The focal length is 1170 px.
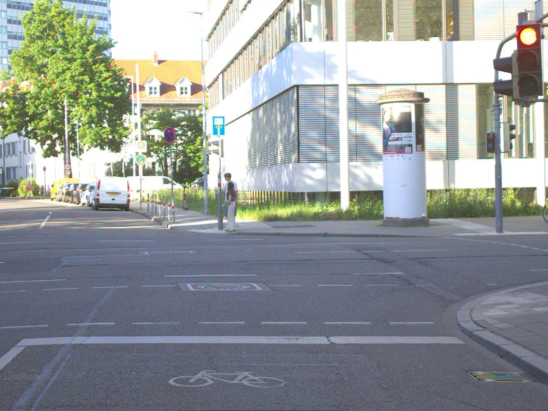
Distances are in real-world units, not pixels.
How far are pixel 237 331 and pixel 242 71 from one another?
6319 centimetres

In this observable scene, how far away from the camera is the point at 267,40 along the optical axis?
6184 cm

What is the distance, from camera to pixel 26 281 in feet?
60.5

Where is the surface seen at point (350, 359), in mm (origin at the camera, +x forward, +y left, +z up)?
(10493, -684, -1361)

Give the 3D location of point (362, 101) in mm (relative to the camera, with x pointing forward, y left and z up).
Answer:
(47317, -3573, 4144)

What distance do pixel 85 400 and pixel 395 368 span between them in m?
2.88

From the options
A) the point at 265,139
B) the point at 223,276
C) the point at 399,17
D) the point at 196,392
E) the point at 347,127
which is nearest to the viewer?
the point at 196,392

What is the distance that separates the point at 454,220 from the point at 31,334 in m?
27.9

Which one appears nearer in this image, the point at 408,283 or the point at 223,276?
the point at 408,283

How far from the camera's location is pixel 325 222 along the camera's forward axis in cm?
3914

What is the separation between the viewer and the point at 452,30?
51215mm

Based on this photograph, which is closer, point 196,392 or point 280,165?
point 196,392

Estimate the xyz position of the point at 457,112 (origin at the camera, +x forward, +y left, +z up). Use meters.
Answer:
(47.78, -7.44, 3.75)

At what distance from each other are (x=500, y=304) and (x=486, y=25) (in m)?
34.8

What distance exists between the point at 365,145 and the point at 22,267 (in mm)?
27556

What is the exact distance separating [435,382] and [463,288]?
297 inches

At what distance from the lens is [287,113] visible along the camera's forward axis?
53344 mm

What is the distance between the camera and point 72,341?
1131 cm

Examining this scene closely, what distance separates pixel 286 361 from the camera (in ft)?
33.8

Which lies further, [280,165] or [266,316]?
[280,165]

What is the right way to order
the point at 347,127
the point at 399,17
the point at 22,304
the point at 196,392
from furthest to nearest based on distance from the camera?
the point at 399,17 > the point at 347,127 > the point at 22,304 > the point at 196,392

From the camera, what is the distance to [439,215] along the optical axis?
40175mm

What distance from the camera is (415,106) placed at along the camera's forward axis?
118ft
